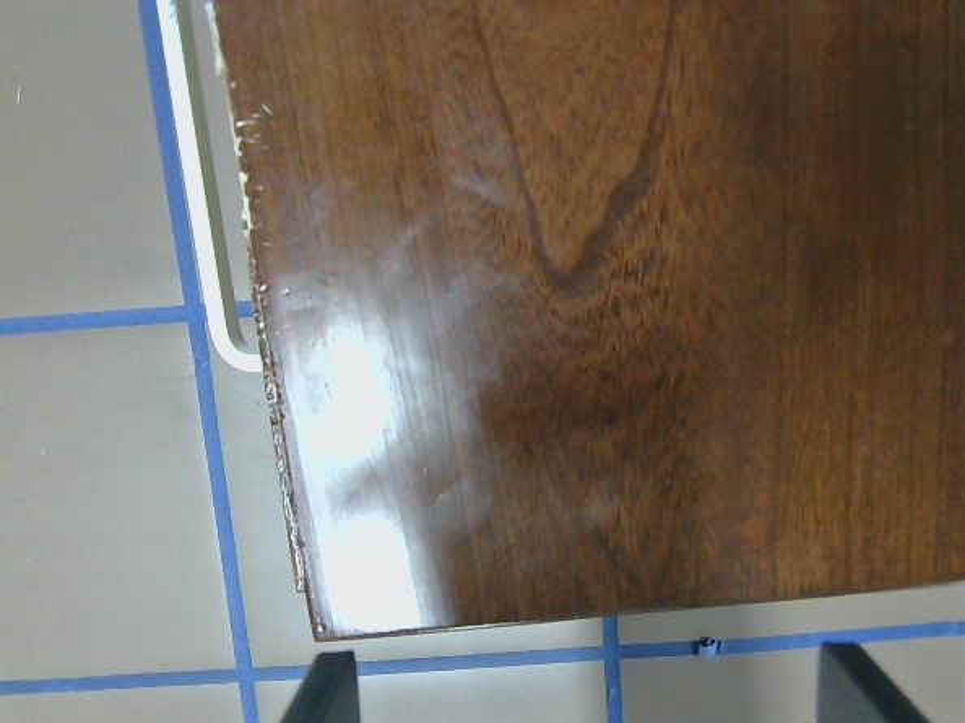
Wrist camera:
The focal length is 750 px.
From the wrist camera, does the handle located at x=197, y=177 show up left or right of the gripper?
For the handle located at x=197, y=177, it's left.

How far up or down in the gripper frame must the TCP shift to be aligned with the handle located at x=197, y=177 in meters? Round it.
A correction of 0.12 m up.

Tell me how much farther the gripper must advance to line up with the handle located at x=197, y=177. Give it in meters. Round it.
Something like 0.14 m.

